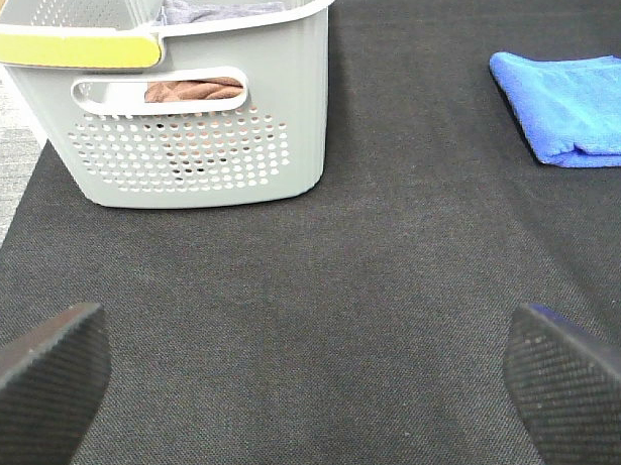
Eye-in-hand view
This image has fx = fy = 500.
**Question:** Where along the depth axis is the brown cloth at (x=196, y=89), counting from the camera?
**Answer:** about 0.381 m

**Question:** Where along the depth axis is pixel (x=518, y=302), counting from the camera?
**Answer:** about 0.369 m

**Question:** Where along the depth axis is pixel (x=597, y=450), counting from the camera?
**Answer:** about 0.086 m

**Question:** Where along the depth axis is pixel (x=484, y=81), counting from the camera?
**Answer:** about 0.522 m

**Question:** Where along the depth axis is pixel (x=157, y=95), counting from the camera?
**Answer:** about 0.401 m

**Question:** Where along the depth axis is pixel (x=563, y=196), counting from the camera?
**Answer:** about 0.428 m

